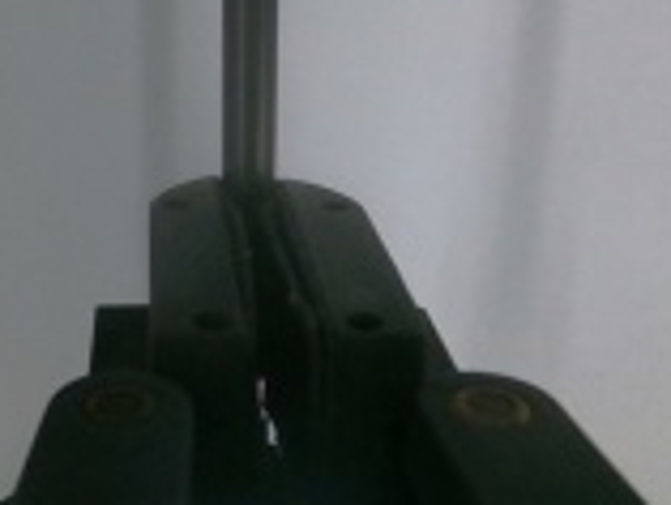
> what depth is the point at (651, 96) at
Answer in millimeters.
That's 175 millimeters.
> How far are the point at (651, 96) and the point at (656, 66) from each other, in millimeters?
Roughly 5 millimeters in a straight line.
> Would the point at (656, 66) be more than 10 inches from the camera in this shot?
no
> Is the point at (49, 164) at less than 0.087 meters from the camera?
no
